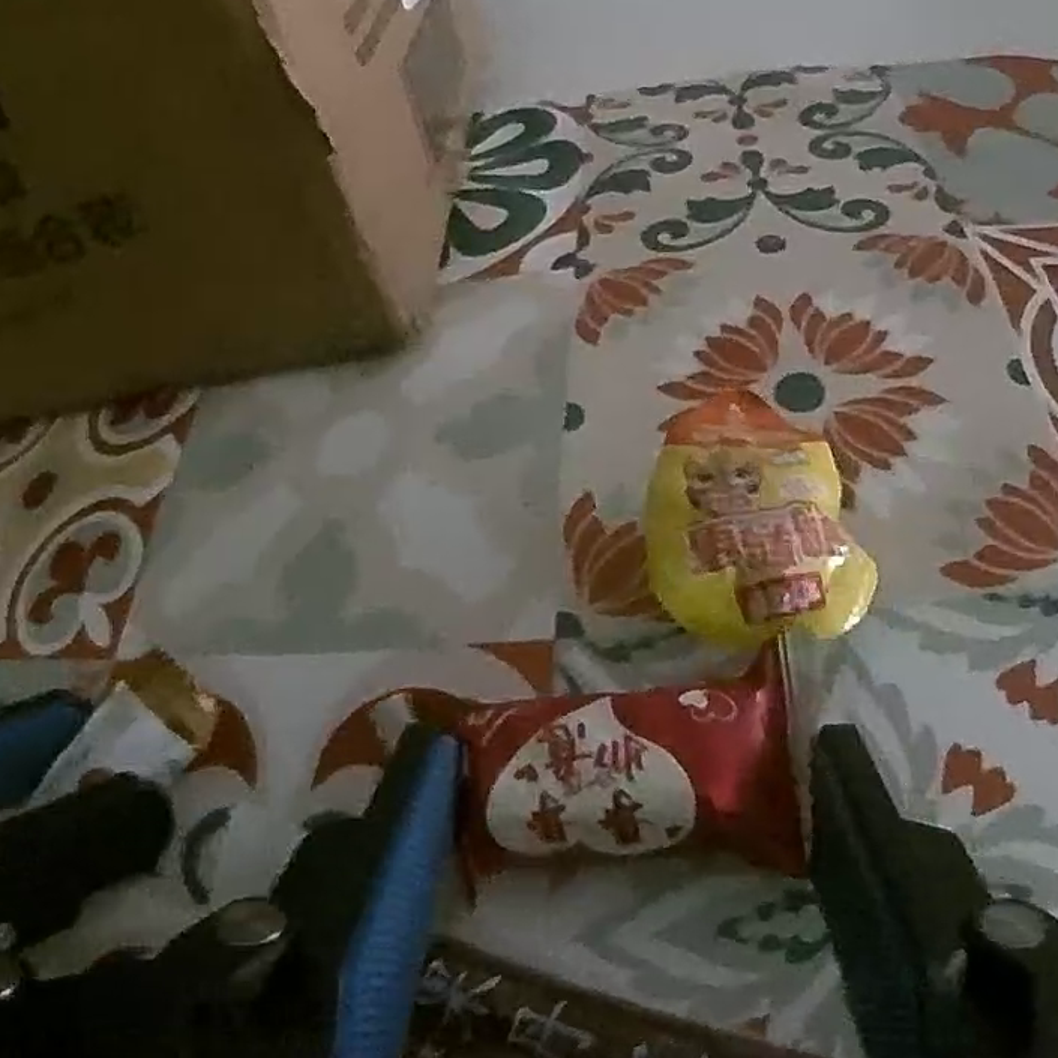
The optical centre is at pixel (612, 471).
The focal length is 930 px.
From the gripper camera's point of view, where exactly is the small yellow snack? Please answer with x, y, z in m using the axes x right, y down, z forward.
(0.018, 0.008, 0.133)
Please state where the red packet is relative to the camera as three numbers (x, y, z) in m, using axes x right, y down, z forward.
(-0.002, 0.035, 0.113)
